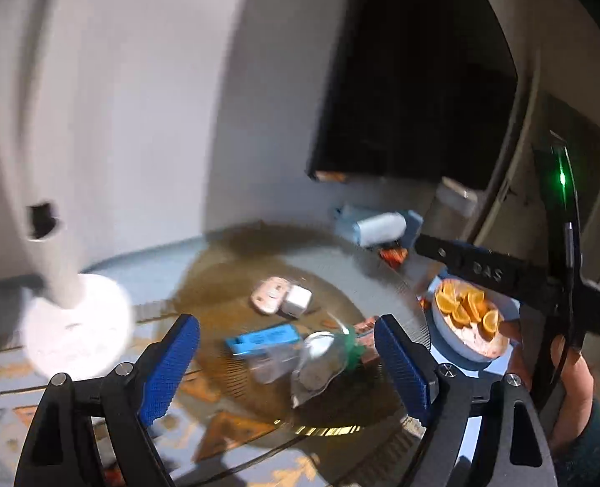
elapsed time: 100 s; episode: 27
Operator: How far does the camera sit from the point at [452, 95]? [millimeters] Format: JSON
Robot: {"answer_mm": 356}
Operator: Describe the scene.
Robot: A gripper with blue pads reaches over a table with a patterned covering, where a round see-through plate holds a pink item, a white cube, a blue packet and other small things. A bowl of orange slices sits to the right, near a hand and part of a black device with a green light. A white stand is on the left, and a large dark screen is in the background.
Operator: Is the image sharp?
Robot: No, it's somewhat blurry.
Operator: distance between the blue box located at [264, 340] and the white charger cube located at [298, 301]? [millimeters] Format: JSON
Robot: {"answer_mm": 71}
Operator: the white charger cube located at [298, 301] vs the point at [224, 207], which is further away
Format: JSON
Robot: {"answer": "point at [224, 207]"}
Operator: Compare the depth of the blue box located at [264, 340] and the pink case located at [269, 295]; which is closer to the camera? Format: JSON
Robot: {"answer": "blue box"}
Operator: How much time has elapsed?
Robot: 100 s
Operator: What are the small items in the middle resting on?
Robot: A round, see-through brownish plate.
